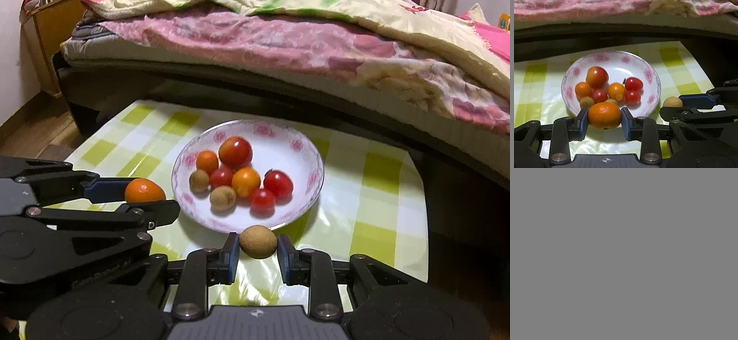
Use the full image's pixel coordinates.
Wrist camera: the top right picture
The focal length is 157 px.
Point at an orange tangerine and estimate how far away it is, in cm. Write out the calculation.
Position in the image: (604, 115)
Edges: (604, 101), (604, 129)
Apparent span = 129 - 101 = 28 px
Physical span: about 2.6 cm
Depth = focal length * physical span / apparent span = 157 * 2.6 / 28 = 14.6 cm
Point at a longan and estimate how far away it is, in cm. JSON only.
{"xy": [672, 102], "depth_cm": 17.4}
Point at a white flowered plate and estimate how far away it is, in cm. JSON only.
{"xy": [628, 61], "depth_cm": 33.7}
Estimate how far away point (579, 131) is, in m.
0.10
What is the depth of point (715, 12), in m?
0.31
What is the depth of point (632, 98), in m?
0.27
